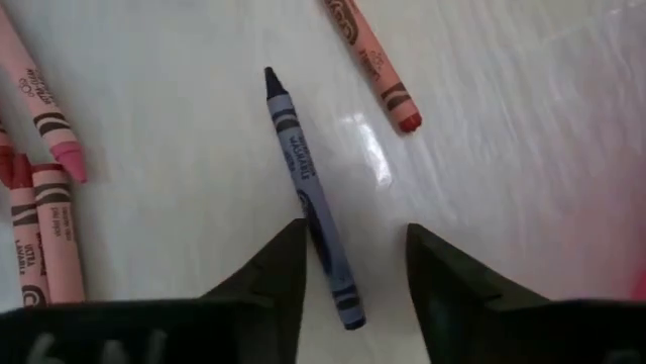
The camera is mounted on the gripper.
Query: What is the forward (approach-axis) distance from the jaw tips to the blue crayon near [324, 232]?
Result: about 6 millimeters
Query: What side-to-side motion aligns the claw with the blue crayon?
Result: left 11 millimeters
